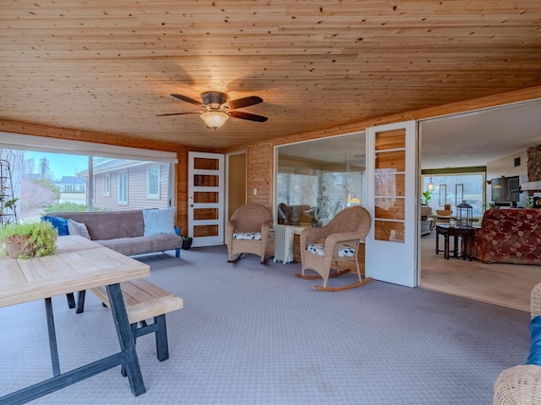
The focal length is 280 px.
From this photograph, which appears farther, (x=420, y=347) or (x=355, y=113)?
(x=355, y=113)

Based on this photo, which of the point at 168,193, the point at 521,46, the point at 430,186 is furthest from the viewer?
the point at 430,186

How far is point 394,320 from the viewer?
2.67 m

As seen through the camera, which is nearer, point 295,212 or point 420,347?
point 420,347

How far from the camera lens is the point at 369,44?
212 centimetres

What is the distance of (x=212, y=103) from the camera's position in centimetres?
296

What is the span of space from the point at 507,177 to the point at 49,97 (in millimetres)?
10867

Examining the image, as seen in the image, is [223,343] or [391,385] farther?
[223,343]

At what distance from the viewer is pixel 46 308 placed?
1857 millimetres

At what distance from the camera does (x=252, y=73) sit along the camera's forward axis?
2.56 metres

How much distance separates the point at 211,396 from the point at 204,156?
531 cm

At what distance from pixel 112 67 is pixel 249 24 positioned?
4.60 ft

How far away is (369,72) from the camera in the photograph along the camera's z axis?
102 inches

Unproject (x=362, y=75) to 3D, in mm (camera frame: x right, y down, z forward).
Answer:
(846, -1180, 2641)

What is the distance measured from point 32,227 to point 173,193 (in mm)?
4265

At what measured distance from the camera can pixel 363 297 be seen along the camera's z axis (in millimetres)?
3283

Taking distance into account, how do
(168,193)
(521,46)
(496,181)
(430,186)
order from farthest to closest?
(430,186) > (496,181) > (168,193) > (521,46)

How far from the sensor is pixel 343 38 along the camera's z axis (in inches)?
79.8

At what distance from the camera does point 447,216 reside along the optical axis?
389 inches

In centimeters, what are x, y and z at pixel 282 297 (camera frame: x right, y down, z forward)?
(13, 108, 321)

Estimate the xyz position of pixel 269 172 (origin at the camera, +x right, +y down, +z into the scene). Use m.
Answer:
(-0.03, -0.59, 5.63)

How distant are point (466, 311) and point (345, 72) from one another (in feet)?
8.68

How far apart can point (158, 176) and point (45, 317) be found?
386 cm
